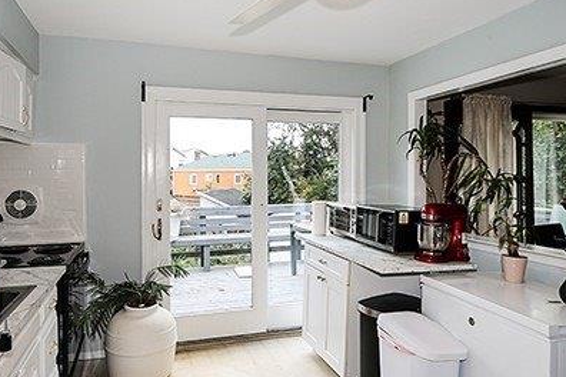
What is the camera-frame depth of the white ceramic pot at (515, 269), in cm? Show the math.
Opposite edges: (514, 256), (514, 283)
Real size parallel to the image plane ≈ 14.4 cm
Apparent size = 283 − 256 = 27 px
Focal length ≈ 430 px
Distance from the camera = focal length × real size / apparent size = 430 × 14.4 / 27 = 229.3 cm
